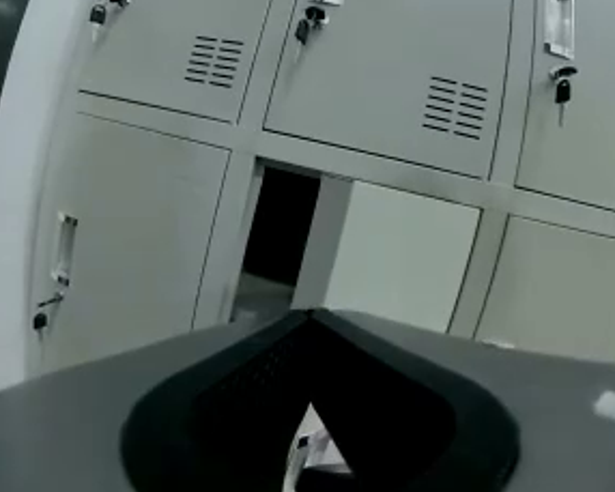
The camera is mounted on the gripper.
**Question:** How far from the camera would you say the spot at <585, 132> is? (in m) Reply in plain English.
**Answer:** Looking through the camera, the spot at <585, 132> is about 0.287 m away.

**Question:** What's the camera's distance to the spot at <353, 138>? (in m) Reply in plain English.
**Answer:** The spot at <353, 138> has a depth from the camera of 0.326 m.

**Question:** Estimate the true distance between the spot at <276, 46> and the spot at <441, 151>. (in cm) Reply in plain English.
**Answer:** The distance from the spot at <276, 46> to the spot at <441, 151> is 21.8 cm.

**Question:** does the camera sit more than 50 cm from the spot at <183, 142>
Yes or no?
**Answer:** no

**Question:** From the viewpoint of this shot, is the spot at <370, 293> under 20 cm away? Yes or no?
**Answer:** no

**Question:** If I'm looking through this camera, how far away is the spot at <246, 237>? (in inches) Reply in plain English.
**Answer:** Looking through the camera, the spot at <246, 237> is about 14.3 in away.

